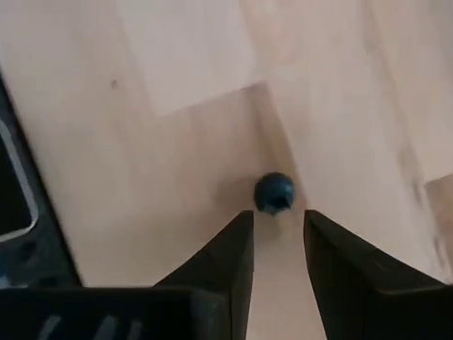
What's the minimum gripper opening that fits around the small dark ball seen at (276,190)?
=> roughly 0.014 m
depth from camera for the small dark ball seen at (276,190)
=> roughly 0.109 m
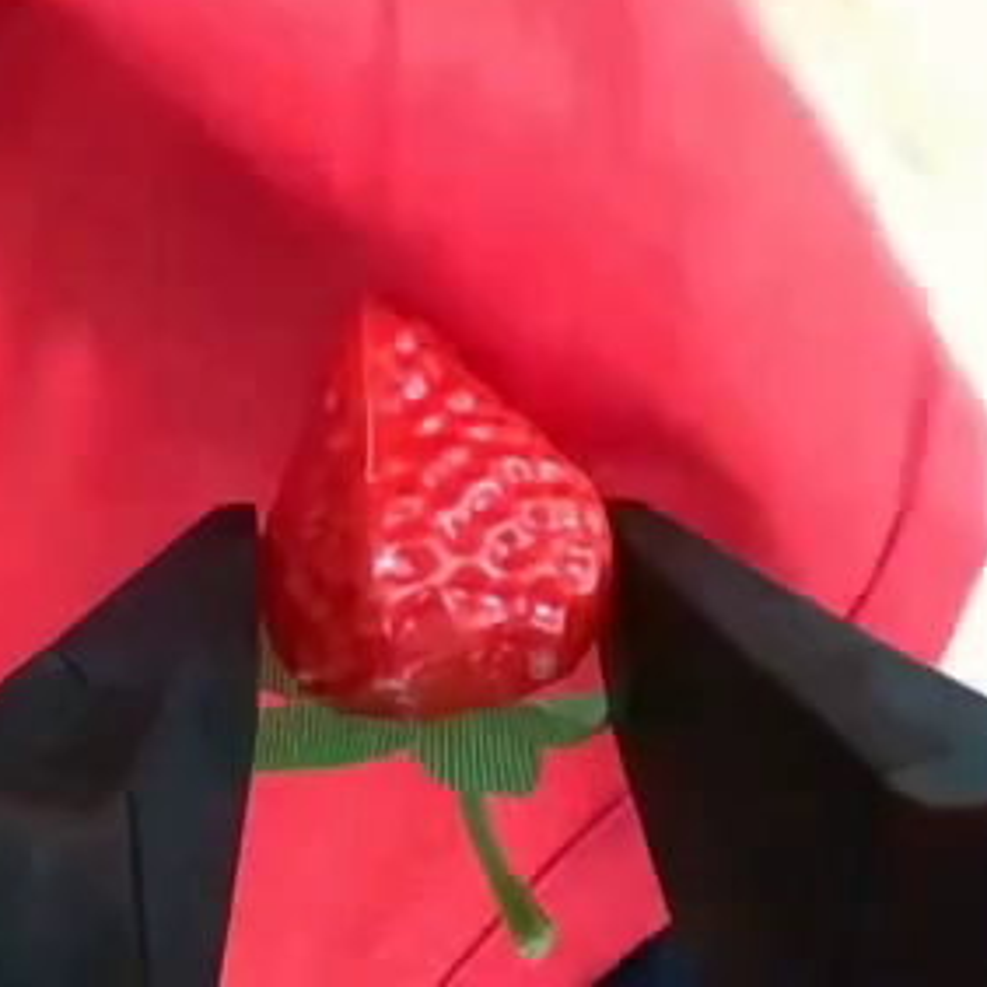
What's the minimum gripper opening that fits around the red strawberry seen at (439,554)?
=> roughly 0.028 m
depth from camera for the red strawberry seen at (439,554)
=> roughly 0.087 m
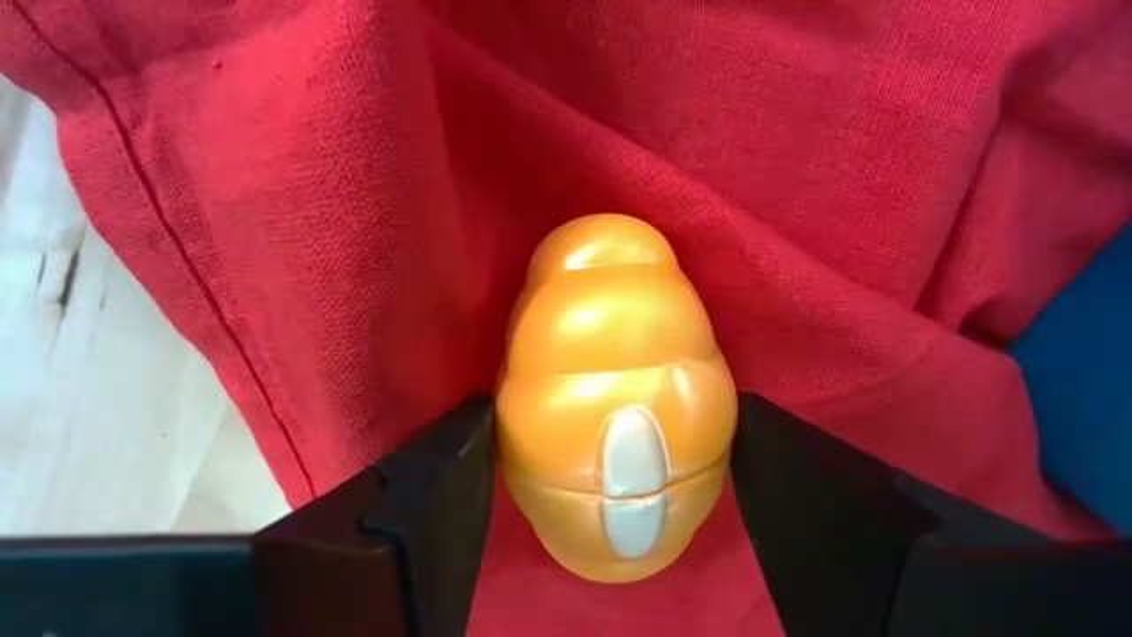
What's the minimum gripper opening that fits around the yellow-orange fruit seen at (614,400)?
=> roughly 0.036 m
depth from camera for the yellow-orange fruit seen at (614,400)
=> roughly 0.080 m
